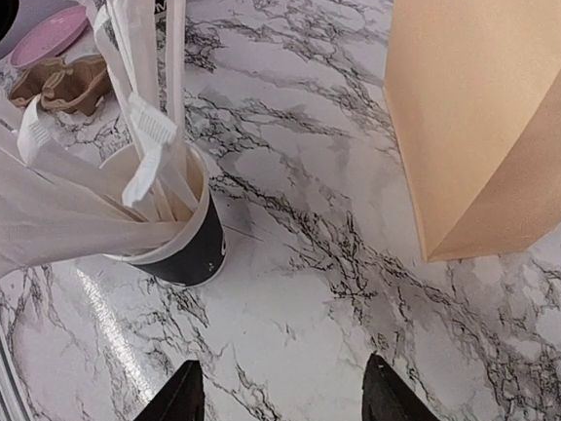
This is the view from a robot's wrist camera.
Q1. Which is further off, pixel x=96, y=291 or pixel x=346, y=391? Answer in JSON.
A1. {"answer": "pixel x=96, y=291"}

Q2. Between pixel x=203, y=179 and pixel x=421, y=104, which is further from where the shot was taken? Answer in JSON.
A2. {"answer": "pixel x=421, y=104"}

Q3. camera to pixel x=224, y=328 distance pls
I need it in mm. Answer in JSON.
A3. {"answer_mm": 258}

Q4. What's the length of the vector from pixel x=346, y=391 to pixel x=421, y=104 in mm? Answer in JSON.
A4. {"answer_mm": 231}

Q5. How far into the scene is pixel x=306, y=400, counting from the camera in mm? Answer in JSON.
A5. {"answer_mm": 228}

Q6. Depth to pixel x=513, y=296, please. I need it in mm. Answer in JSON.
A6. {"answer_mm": 244}

